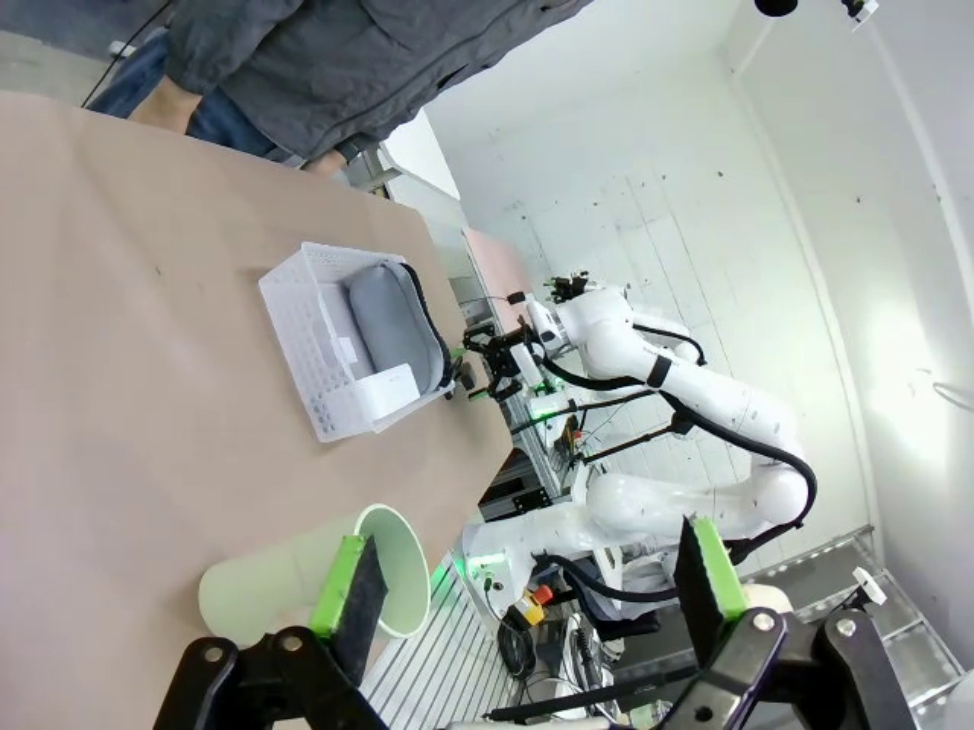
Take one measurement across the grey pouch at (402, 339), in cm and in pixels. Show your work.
Actual size ≈ 18.8 cm
Opposite edges: (371, 266), (425, 394)
Size in pixels = √((425 - 371)² + (394 - 266)²) = 139 px
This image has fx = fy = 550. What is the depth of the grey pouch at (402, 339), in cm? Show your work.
Depth = focal length × actual size / size in pixels = 550 × 18.8 / 139 = 74.4 cm
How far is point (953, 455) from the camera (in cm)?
186.3
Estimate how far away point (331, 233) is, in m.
0.770
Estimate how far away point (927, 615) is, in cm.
236.7
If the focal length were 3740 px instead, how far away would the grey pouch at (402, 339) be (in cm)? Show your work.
Depth = focal length × actual size / size in pixels = 3740 × 18.8 / 139 = 505.8 cm
